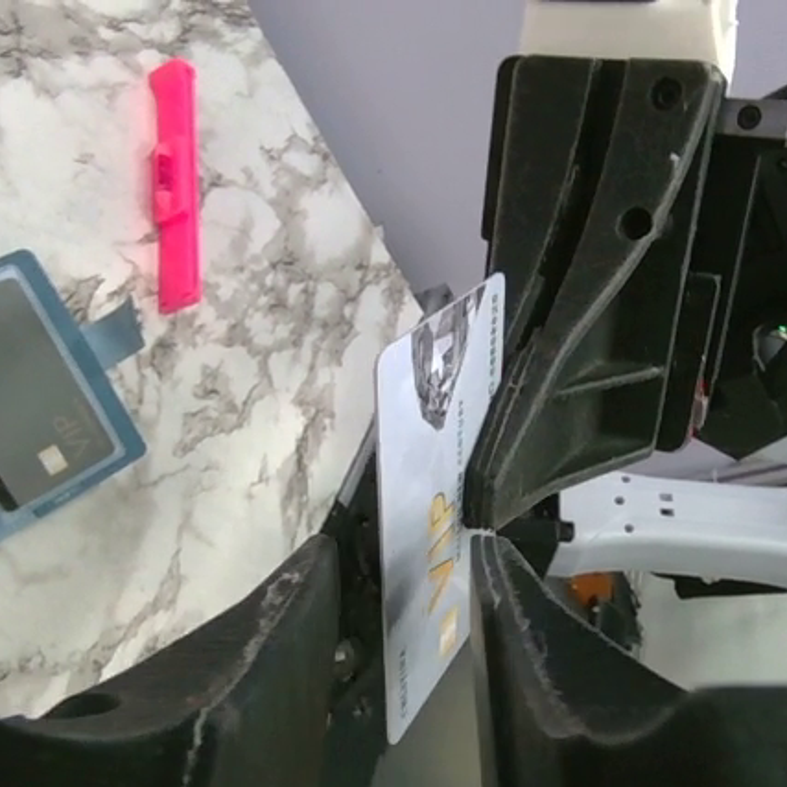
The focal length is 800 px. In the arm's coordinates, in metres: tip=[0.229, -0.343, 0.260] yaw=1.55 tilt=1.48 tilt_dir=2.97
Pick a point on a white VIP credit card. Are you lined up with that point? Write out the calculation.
White VIP credit card: pixel (435, 382)
Going straight down, the gripper lands at: (407, 552)
Error right in the image ≈ -0.014 m, ignoring height (the point only appears right of the landing spot because of the viewpoint)
Error up in the image ≈ 0.025 m
Image right, in the arm's axes = (cos(yaw), sin(yaw)) = (cos(1.55), sin(1.55)) = (0.021, 1.000)
Image up, in the arm's axes = (-sin(yaw), cos(yaw)) = (-1.000, 0.021)
Move = error right × image right + error up × image up = -0.014 × (0.021, 1.000) + 0.025 × (-1.000, 0.021) = (-0.025, -0.013) m
Target = tip + move = (0.229, -0.343) + (-0.025, -0.013) = (0.204, -0.356) m
Distance to move = √((-0.025)² + (-0.013)²) = 0.028 m
Lined up (within 0.02 m)? 0.028 ≥ 0.02, so no
